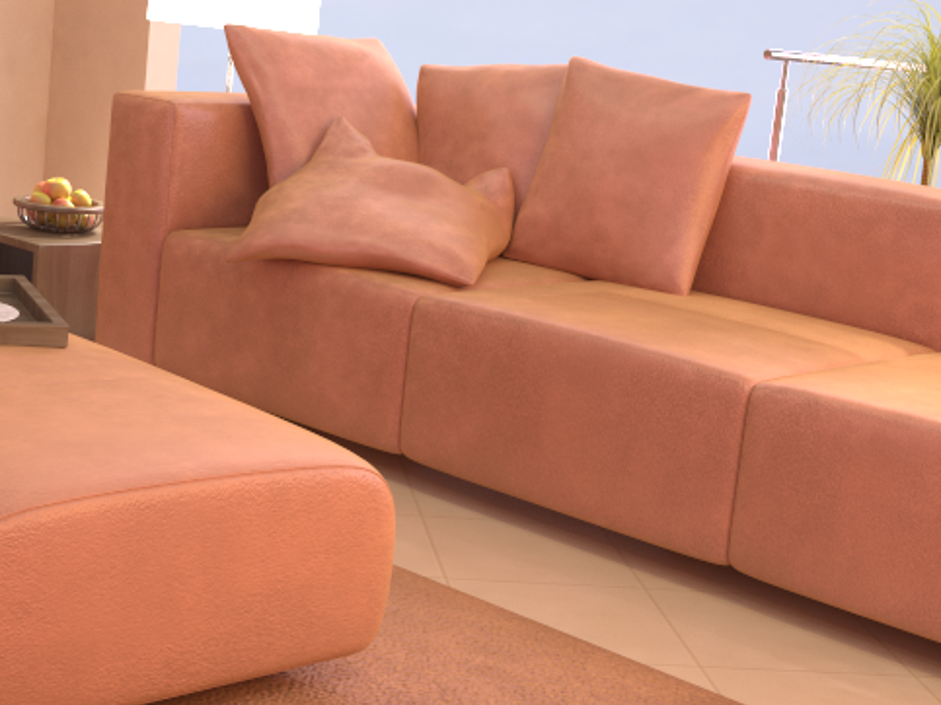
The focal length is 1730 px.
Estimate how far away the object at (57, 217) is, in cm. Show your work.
Edge pixels: (11, 201), (103, 213)
Physical size ≈ 23.4 cm
Size in pixels = √((103 - 11)² + (213 - 201)²) = 93 px
Distance = focal length · physical size / size in pixels = 1730 · 23.4 / 93 = 435.3 cm
